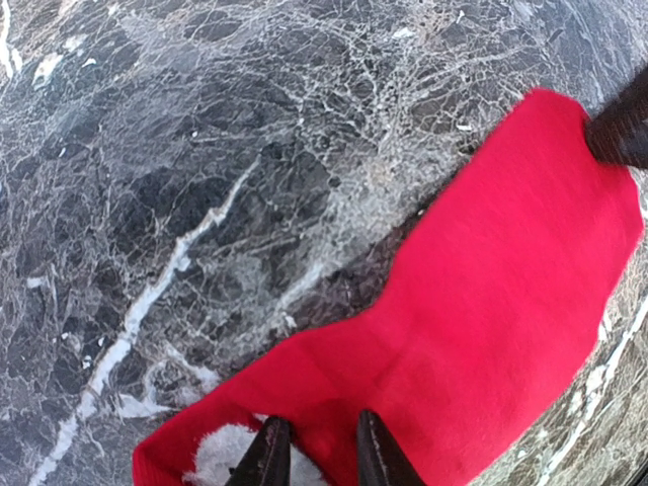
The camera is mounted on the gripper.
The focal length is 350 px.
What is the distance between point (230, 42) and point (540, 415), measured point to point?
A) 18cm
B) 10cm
A) 18cm
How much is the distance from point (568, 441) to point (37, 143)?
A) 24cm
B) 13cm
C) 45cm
A) 24cm
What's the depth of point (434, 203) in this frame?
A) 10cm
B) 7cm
A) 10cm
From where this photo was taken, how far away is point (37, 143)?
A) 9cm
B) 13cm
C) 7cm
A) 9cm
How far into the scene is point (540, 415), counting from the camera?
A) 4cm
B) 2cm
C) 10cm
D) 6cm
C) 10cm
